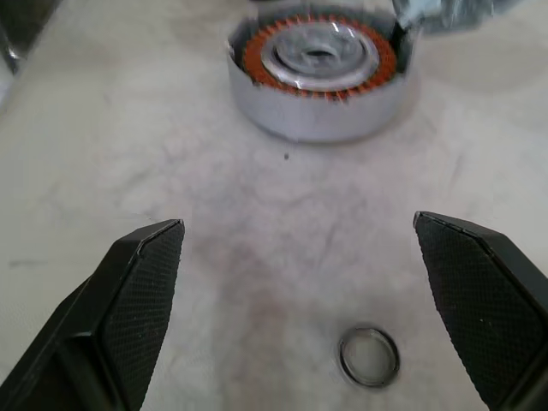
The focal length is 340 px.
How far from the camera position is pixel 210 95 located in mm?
192

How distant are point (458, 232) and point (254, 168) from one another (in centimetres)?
9.8

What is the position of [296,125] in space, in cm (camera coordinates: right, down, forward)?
(1.2, -3.6, 15.1)

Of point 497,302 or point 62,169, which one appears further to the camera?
point 62,169

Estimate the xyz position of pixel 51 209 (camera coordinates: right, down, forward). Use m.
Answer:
(-0.099, 0.001, 0.151)

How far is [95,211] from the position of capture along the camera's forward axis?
0.149 metres

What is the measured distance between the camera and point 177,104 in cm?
18.9

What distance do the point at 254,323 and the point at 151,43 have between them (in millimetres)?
203

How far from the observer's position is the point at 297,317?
0.391 ft

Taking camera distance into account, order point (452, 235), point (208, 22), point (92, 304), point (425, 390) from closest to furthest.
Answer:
point (92, 304)
point (452, 235)
point (425, 390)
point (208, 22)

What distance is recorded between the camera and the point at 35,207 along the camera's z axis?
152mm

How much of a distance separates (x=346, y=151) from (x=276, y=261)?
0.065m

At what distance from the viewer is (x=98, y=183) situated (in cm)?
15.9

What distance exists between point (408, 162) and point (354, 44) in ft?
0.222

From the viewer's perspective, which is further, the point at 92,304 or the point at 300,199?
the point at 300,199

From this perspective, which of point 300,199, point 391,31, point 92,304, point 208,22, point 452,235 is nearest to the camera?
point 92,304

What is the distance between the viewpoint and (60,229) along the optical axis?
0.474ft

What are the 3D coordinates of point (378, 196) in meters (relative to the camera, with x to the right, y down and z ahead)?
(0.047, -0.004, 0.146)

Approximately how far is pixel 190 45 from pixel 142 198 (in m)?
0.125

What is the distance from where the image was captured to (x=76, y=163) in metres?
0.166

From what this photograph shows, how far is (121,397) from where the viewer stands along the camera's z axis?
62 mm

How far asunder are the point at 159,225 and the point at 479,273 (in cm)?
7.6

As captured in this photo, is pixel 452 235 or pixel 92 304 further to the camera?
pixel 452 235
